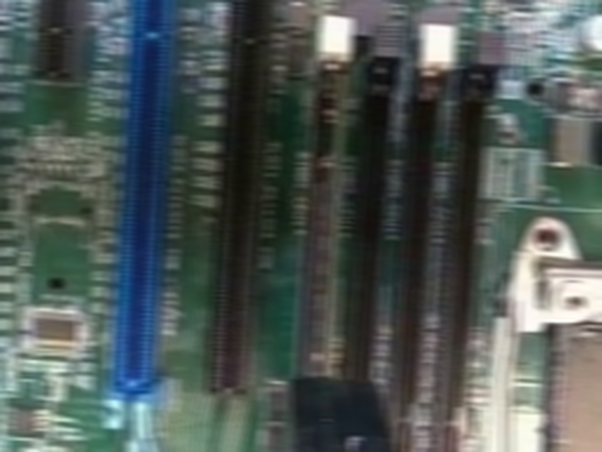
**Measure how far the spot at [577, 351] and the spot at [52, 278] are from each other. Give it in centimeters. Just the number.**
11.6

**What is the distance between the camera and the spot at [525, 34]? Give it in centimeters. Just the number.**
20.1

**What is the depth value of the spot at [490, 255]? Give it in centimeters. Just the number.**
20.6

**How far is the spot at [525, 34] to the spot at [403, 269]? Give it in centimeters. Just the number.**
5.8

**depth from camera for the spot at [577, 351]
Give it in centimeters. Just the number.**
20.8

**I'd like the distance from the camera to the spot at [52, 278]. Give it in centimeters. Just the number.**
20.5

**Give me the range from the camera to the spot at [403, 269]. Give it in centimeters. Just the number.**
20.4

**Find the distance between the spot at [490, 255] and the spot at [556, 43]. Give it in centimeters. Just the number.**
4.9

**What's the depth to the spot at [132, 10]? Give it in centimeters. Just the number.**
19.2

